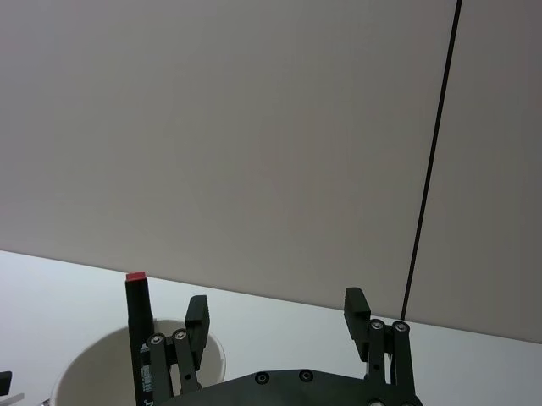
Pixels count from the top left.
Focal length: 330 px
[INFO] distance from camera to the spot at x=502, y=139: 30.2 cm.
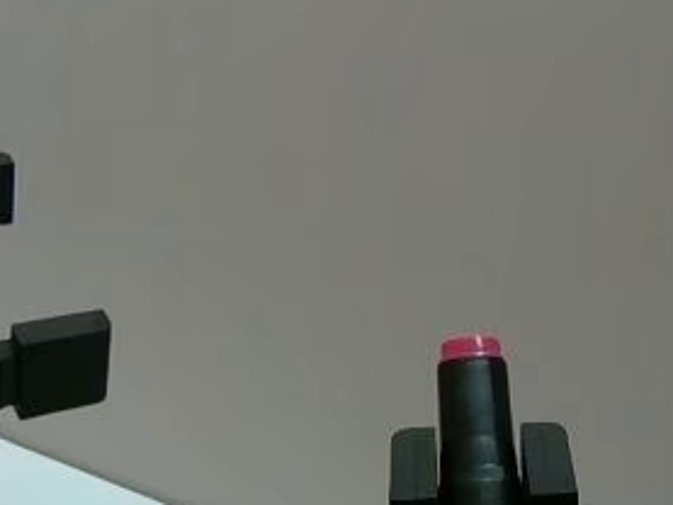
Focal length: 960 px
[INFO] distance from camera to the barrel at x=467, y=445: 15.1 cm.
